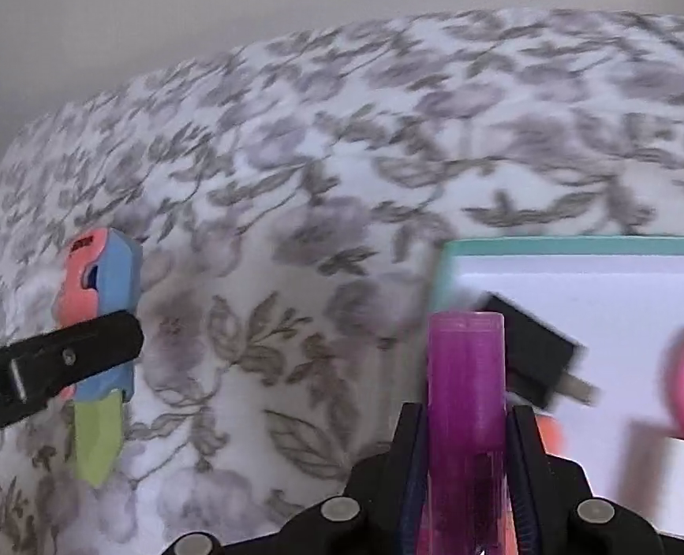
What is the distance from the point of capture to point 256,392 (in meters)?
0.283

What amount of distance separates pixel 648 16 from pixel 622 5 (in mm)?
42

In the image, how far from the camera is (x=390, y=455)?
0.097 meters

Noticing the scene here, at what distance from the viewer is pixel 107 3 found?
0.548 meters

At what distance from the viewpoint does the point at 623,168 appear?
0.270m

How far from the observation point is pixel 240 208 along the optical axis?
37.5 centimetres

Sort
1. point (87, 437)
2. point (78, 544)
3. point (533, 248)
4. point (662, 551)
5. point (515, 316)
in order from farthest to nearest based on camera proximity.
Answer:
point (78, 544), point (533, 248), point (515, 316), point (87, 437), point (662, 551)

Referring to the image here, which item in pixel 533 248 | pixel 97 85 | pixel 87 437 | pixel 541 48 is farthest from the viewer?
pixel 97 85

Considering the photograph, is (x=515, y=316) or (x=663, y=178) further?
(x=663, y=178)

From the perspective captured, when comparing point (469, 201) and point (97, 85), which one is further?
point (97, 85)

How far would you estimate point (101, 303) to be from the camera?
177mm

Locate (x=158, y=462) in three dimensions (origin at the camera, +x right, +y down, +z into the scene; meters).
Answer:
(-0.124, 0.114, 0.282)

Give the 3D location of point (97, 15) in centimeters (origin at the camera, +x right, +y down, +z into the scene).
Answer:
(-38.0, -36.9, 56.7)

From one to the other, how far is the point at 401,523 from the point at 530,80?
0.364 metres

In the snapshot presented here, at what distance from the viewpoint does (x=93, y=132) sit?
0.589 meters

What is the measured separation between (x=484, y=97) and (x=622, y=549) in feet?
1.156

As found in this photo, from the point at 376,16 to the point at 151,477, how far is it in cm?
48.1

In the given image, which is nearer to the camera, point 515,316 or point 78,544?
point 515,316

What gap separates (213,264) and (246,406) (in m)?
0.118

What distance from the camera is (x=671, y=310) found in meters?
0.213

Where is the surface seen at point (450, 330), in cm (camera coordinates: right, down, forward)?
(2.7, 1.3, 11.9)

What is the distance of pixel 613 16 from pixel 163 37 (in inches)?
21.84

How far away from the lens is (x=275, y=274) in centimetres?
32.6
